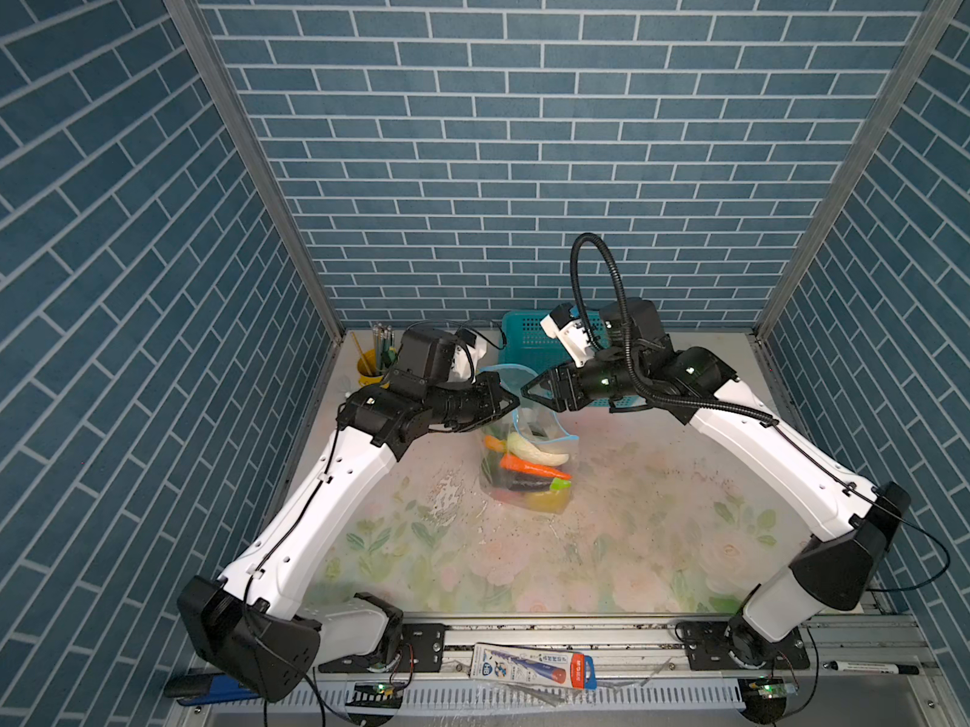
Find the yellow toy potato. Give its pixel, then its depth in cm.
(555, 501), 88.5 cm
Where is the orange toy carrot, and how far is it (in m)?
(518, 464), 0.872 m
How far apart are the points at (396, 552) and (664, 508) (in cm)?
54.3
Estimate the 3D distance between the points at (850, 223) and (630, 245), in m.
0.452
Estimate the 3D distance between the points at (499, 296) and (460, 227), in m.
0.226
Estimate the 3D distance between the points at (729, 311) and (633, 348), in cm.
82.7
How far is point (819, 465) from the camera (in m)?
0.453
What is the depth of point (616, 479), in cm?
96.2
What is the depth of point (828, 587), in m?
0.464
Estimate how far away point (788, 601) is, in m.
0.563
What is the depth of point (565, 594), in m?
0.815
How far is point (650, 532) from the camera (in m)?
0.887
